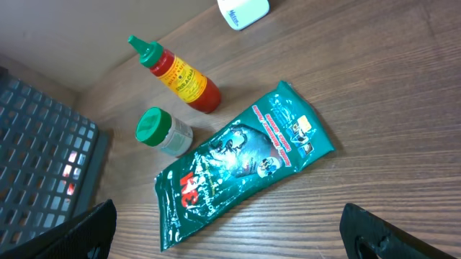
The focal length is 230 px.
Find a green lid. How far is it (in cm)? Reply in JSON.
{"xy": [154, 124], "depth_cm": 38.0}
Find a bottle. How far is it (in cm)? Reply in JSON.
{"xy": [196, 89], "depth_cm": 39.1}
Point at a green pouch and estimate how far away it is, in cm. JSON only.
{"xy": [272, 141], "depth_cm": 32.1}
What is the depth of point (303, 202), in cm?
27.8
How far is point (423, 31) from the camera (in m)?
0.28
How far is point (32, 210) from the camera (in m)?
0.46
